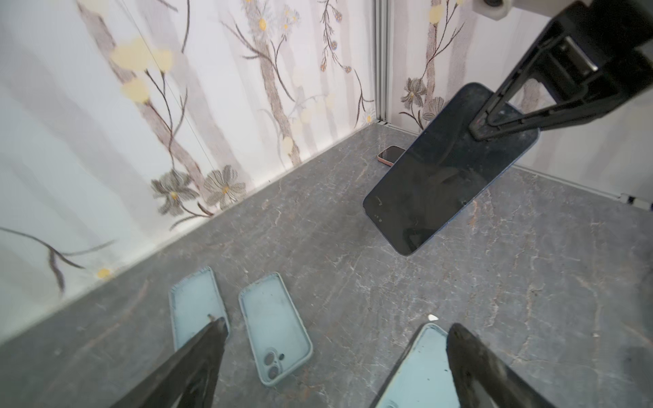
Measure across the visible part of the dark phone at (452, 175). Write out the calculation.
Actual size ≈ 6.9 cm
Endpoints: (416, 139), (474, 197)
Size in pixels = √((474 - 416)² + (197 - 139)²) = 82 px
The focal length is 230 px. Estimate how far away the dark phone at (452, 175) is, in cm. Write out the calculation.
Distance from the camera = focal length · actual size / size in pixels = 230 · 6.9 / 82 = 19.4 cm
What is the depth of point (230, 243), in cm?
48.5
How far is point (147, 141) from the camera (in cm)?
45.5
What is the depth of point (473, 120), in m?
0.19
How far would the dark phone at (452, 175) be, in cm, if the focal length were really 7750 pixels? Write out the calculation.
Distance from the camera = focal length · actual size / size in pixels = 7750 · 6.9 / 82 = 652.1 cm
